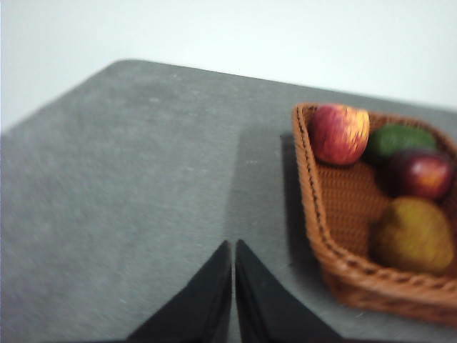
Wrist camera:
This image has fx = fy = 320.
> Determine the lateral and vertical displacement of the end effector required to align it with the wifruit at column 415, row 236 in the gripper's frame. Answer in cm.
right: 13.8cm; down: 6.3cm
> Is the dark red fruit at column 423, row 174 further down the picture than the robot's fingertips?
no
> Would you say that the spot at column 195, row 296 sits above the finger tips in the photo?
no
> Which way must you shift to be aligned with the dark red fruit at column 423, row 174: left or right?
right
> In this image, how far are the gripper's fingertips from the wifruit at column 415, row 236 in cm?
18.7cm
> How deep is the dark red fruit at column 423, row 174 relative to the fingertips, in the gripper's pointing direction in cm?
20.0cm
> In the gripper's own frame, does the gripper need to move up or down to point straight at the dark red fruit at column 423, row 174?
down
